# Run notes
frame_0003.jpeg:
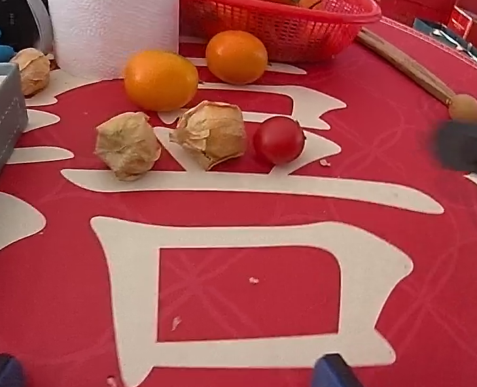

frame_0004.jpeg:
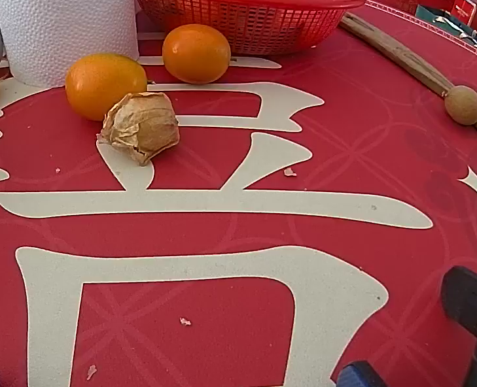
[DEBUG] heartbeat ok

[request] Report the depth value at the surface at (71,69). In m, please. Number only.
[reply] 0.165
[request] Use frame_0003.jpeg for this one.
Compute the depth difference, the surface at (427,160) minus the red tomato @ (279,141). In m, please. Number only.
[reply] 0.044
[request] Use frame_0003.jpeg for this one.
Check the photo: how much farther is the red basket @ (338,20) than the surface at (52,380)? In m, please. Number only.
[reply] 0.125
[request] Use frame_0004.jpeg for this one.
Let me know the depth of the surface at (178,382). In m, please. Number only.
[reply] 0.104
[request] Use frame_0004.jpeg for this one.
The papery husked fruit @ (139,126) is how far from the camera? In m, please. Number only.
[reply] 0.151
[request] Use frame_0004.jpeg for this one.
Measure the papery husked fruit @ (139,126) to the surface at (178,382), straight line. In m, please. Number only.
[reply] 0.095
